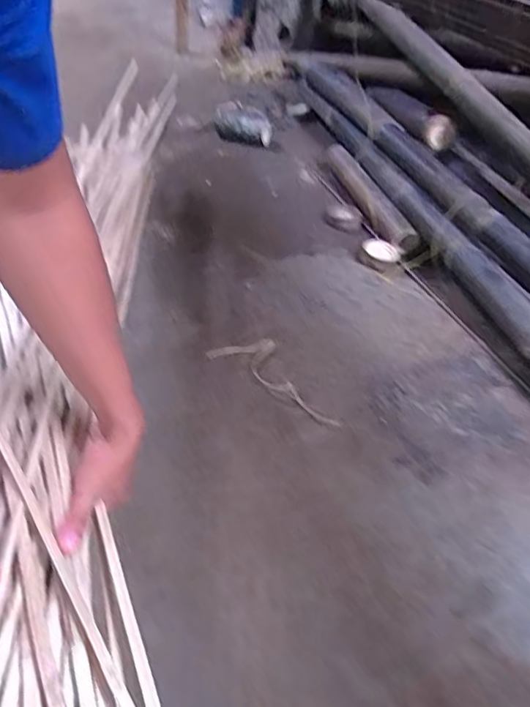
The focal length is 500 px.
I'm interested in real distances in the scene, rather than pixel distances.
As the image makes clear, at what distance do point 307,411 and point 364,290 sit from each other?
38.5 centimetres

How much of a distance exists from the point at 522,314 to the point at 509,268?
10.6 centimetres

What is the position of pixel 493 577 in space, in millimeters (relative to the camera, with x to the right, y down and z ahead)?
(312, 307, 680)

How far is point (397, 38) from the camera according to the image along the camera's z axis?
4.707 ft

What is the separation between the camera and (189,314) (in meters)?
1.06

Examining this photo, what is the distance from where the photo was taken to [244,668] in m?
0.60

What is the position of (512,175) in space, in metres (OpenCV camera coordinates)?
(0.583, -0.419, 1.170)

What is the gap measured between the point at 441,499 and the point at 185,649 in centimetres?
42.3

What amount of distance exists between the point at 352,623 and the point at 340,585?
0.158 feet

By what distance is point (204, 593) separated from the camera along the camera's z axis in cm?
65.3

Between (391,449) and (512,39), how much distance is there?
61.6 cm

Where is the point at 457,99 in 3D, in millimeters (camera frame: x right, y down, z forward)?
(497, -656, 1285)

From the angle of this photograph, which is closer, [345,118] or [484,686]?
[484,686]

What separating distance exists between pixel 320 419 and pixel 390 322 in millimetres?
315

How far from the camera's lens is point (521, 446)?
825mm

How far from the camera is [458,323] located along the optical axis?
1029 mm

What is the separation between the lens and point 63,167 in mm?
370

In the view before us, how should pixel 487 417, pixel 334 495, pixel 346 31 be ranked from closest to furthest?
pixel 334 495 → pixel 487 417 → pixel 346 31

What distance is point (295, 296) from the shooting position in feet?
3.61

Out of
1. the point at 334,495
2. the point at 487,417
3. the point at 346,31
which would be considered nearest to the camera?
the point at 334,495

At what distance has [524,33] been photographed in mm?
648

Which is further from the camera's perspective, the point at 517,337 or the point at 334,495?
the point at 517,337

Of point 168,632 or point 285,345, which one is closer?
point 168,632
